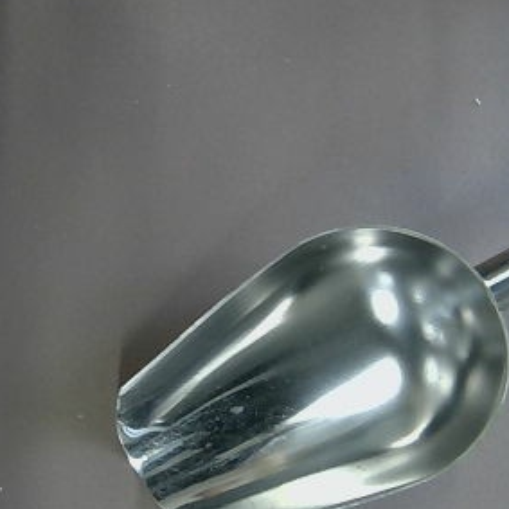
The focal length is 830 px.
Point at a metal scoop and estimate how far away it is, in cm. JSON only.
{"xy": [317, 383], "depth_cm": 30.9}
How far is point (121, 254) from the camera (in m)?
0.33
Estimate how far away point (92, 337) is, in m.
0.33
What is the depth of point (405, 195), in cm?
33.0
